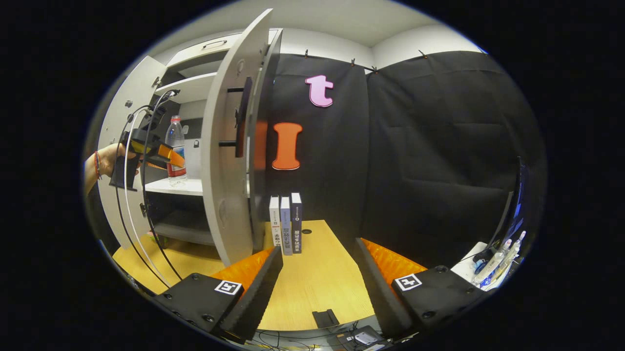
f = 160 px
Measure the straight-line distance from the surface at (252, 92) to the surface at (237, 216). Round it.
0.38 m
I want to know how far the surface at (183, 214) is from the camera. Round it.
0.60 m
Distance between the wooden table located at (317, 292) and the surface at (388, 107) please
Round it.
1.20 m
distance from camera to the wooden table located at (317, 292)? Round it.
0.40 m
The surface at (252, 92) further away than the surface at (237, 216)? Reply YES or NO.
YES
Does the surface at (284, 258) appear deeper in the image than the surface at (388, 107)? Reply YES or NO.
NO
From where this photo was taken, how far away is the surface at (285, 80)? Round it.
0.82 m
